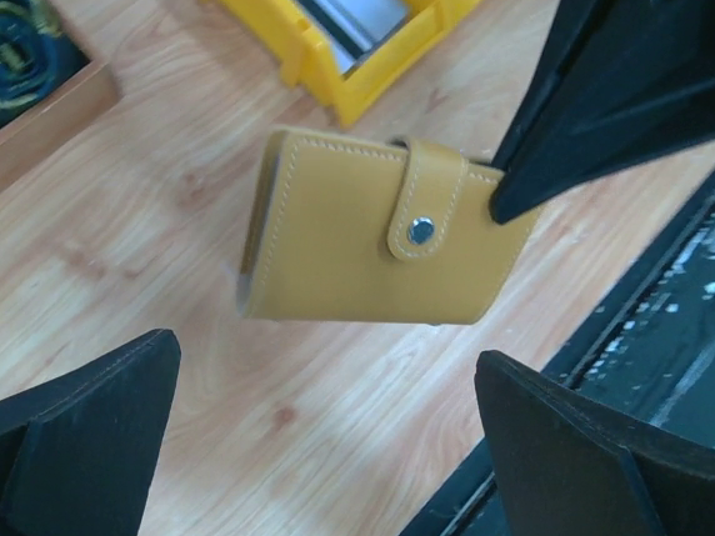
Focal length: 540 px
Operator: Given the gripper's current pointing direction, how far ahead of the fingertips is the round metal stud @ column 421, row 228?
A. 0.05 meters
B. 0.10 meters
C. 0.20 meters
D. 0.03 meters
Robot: A. 0.05 meters
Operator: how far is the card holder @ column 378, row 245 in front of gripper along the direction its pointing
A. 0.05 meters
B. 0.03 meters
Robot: A. 0.05 meters
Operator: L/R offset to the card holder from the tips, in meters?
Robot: right: 0.02 meters
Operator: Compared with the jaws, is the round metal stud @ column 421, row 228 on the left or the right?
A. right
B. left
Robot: A. right
